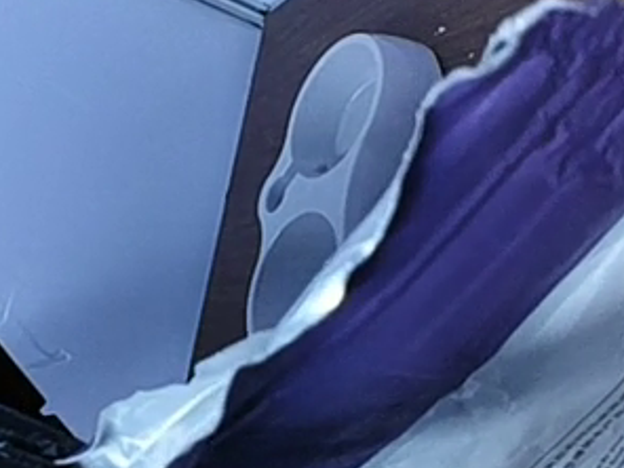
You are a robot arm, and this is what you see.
Estimate depth: the spot at pixel column 490, row 395. (in metres)
Answer: about 0.117 metres
which of the spot at pixel column 418, row 32 and the spot at pixel column 87, row 342 does the camera see from farther away
Answer: the spot at pixel column 87, row 342
For this image, determine the depth of the spot at pixel column 159, row 254. (in metres)
Answer: about 0.853 metres
Need depth of the spot at pixel column 110, row 3 from the camera. (in metres)
Answer: about 0.864 metres
